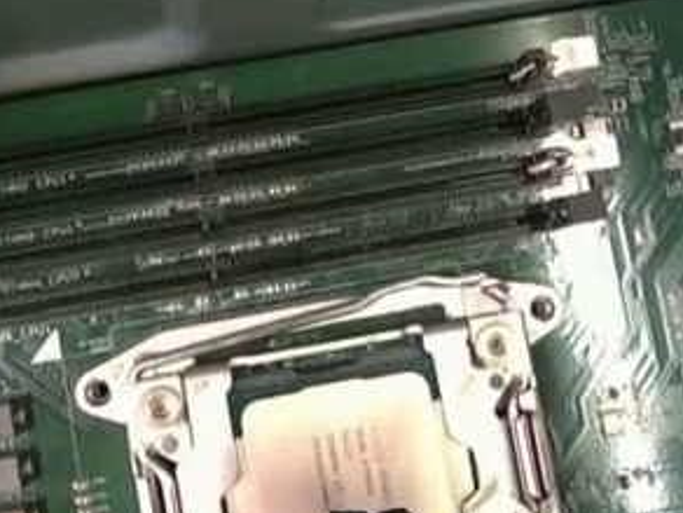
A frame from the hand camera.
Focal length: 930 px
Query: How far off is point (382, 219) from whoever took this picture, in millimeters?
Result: Depth: 195mm.
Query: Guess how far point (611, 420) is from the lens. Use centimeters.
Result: Somewhere near 20.0cm.
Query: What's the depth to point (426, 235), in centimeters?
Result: Close to 19.6cm.
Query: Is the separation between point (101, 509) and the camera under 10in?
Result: Yes
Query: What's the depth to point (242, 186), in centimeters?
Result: Roughly 19.3cm from the viewpoint.
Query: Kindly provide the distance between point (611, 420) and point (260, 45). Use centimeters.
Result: My estimate is 10.8cm.
